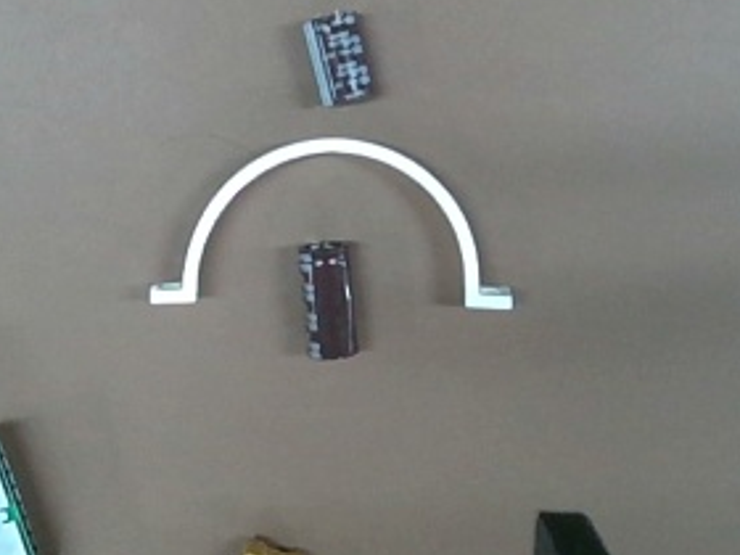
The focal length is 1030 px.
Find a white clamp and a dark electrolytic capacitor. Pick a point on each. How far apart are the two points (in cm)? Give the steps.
White clamp: pixel (167, 294), depth ≈ 55.8 cm
Dark electrolytic capacitor: pixel (326, 262), depth ≈ 55.7 cm
Gap across the image ≈ 8.8 cm
Depth gap = 55.8 − 55.7 = 0.1 cm
Total distance = √(gap across the image² + depth gap²) = √(8.8² + 0.1²) = 8.8 cm
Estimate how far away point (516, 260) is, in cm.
58.2
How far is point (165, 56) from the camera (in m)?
0.57
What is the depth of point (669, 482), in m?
0.59
